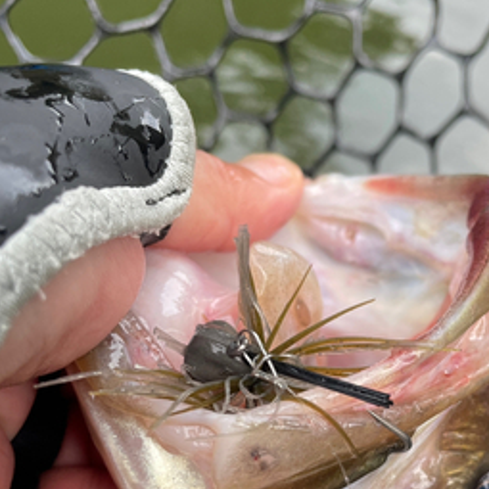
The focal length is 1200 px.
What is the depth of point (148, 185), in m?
0.205
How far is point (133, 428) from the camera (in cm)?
22.2
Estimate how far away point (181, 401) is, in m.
0.211
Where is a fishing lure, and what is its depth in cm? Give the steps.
Location: (250, 361)
Edges: (39, 384), (419, 346)
Size in pixels = √((419 − 39)² + (384 − 346)²) = 382 px
True size ≈ 6.7 cm
Depth = focal length × true size / size in pixels = 1200 × 6.7 / 382 = 21.0 cm
